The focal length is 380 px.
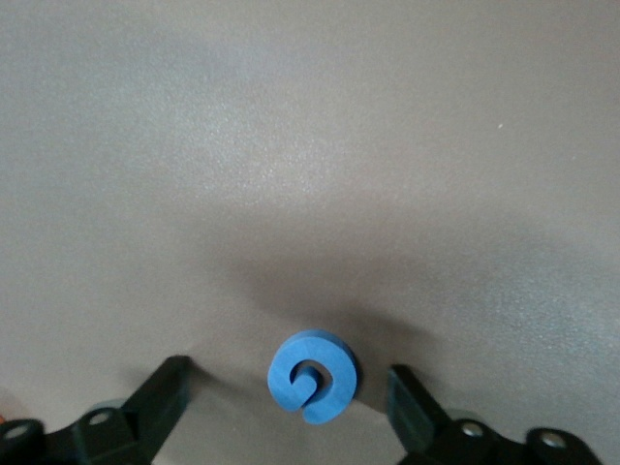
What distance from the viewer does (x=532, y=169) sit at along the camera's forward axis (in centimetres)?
13.3

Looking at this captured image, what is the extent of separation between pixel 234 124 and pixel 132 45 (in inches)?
1.90

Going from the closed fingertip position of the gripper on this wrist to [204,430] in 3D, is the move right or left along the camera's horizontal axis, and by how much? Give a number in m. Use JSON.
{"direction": "left", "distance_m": 0.033}

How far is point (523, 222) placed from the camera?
0.443ft

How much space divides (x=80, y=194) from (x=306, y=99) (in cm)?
9.4

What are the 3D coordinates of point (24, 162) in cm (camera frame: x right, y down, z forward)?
(-11.1, -2.9, 14.4)

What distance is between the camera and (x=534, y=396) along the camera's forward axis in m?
0.139

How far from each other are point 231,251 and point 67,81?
0.089 meters

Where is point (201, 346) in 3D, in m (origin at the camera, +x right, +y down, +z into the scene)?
(-0.044, 0.043, 0.145)

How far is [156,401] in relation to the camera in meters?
0.124

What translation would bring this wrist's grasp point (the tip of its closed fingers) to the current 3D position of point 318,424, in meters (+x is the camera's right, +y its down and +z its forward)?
(0.012, 0.011, -0.019)

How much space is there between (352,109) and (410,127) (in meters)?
0.022

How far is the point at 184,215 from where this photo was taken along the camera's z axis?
14.2 centimetres

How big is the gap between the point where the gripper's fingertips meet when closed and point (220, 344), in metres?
0.038

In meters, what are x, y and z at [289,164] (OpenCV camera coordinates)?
(-0.009, -0.027, 0.138)

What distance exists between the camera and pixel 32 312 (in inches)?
5.84

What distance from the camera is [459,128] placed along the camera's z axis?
0.134m

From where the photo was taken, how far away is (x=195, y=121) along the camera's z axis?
0.139 metres

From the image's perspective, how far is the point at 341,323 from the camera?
0.465ft

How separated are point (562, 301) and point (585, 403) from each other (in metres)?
0.040

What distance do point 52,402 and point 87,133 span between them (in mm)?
109
